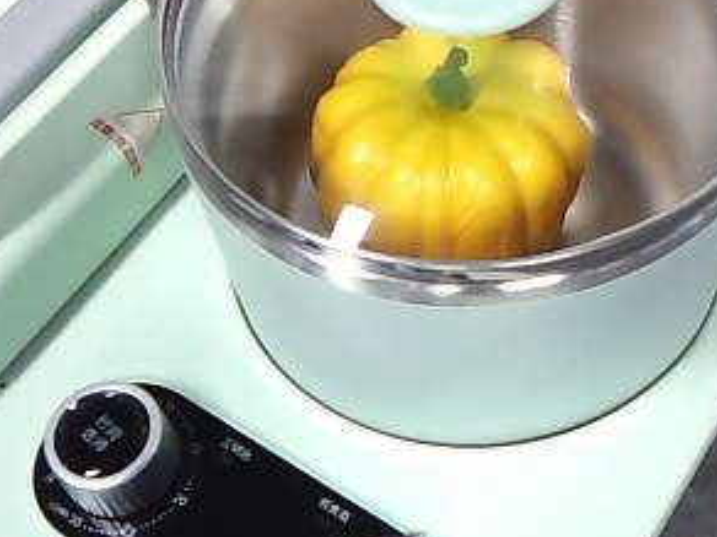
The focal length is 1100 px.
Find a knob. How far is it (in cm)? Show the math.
Pixel: (109, 447)
Opposite edges: (66, 402), (161, 497)
Span in pixels = √((161 - 66)² + (497 - 402)²) = 134 px
True span ≈ 3.7 cm
Distance = focal length · true span / span in pixels = 1100 · 3.7 / 134 = 30.4 cm
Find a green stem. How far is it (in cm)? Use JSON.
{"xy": [448, 84], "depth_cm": 30.9}
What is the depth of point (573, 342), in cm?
26.3
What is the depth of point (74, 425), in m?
0.302
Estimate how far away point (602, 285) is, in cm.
24.3
